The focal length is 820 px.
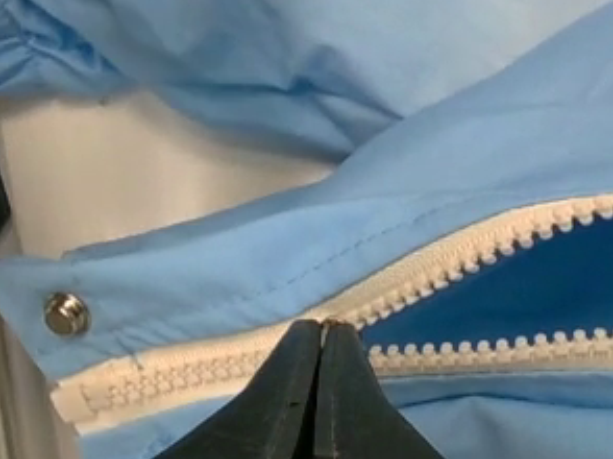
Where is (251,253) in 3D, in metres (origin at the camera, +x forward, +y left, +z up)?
(0.167, 0.011, -0.005)

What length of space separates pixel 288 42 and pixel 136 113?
0.067m

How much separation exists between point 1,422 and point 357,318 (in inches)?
8.10

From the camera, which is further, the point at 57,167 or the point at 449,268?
the point at 57,167

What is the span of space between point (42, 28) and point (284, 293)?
0.229 metres

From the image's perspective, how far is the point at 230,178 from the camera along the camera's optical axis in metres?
0.315

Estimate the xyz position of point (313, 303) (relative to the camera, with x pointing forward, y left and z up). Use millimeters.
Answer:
(164, -2, -15)

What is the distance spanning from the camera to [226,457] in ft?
0.280

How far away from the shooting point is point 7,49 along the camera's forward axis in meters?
0.344

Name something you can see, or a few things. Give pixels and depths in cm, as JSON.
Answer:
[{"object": "hem snap", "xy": [65, 311], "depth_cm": 17.4}]

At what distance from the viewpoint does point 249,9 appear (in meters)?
0.326

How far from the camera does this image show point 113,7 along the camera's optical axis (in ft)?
1.109

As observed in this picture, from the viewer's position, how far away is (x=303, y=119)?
12.51 inches

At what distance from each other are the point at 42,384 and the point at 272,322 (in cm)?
17.7

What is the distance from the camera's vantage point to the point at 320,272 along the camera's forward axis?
0.163 m

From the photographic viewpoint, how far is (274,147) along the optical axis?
31.5 cm

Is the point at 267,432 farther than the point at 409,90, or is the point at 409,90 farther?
the point at 409,90

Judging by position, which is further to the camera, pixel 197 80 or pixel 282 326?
pixel 197 80
